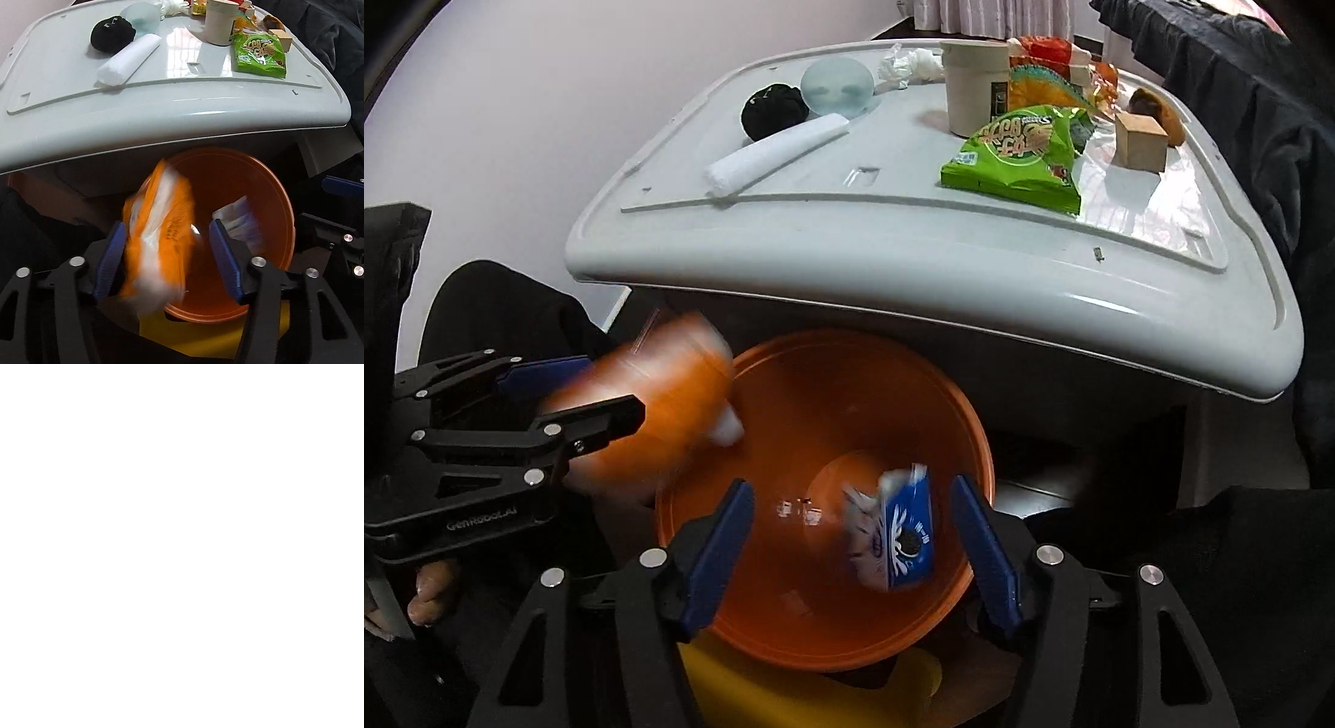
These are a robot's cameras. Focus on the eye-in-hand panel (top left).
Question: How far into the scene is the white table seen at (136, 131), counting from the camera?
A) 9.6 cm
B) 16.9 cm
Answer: B

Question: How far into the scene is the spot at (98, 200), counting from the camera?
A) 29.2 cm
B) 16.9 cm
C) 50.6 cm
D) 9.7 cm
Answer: C

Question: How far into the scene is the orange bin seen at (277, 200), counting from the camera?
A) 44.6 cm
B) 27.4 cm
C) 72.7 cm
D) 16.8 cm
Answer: B

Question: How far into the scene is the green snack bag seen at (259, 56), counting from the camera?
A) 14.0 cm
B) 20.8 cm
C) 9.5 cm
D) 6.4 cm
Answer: B

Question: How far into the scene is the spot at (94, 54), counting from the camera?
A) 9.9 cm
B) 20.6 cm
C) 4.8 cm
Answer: B

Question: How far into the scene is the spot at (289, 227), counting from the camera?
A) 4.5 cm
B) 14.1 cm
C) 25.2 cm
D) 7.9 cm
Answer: C

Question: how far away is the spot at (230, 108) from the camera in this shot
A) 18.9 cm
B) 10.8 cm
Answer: A

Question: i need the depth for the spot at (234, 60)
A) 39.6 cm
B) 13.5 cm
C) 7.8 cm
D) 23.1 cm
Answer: D

